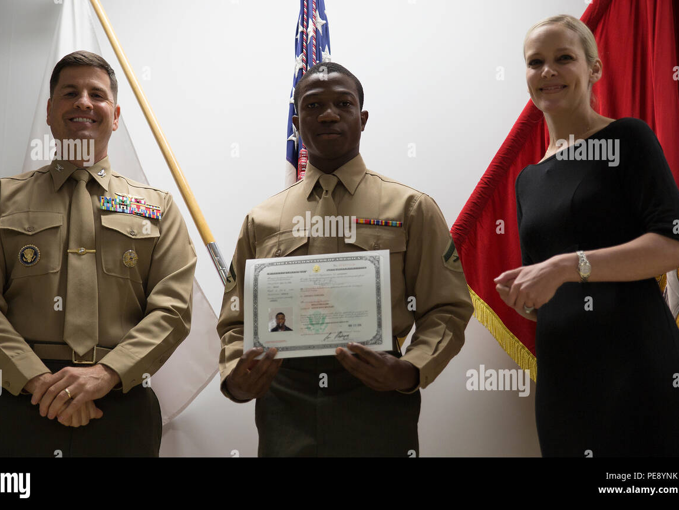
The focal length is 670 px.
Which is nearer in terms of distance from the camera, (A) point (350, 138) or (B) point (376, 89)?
(A) point (350, 138)

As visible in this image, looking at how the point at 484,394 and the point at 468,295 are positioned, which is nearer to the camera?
the point at 468,295

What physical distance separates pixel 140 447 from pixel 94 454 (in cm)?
14

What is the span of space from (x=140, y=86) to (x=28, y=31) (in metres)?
0.77

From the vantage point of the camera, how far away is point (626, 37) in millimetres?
2878

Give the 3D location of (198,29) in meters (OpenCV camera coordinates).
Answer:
(-0.78, -1.24, 3.66)

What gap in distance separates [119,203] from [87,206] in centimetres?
11

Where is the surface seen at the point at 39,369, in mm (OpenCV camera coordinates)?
(-902, 343, 1992)

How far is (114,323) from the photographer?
7.07ft

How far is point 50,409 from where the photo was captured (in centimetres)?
194

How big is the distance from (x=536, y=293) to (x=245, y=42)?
2.46 m

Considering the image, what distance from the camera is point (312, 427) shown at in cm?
187

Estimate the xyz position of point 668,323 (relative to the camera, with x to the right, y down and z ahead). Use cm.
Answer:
(90, 19, 186)

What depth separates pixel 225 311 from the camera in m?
2.09

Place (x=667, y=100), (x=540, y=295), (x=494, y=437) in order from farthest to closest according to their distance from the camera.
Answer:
(x=494, y=437) > (x=667, y=100) > (x=540, y=295)

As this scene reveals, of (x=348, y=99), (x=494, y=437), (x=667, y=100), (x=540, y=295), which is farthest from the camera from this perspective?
(x=494, y=437)

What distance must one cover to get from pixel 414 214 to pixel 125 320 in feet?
3.28

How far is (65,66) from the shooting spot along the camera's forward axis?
240cm

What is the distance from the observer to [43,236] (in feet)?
7.20

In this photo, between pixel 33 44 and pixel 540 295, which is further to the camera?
pixel 33 44

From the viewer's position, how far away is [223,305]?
2129 mm

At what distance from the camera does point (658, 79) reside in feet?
8.78

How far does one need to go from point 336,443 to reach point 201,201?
1.94m
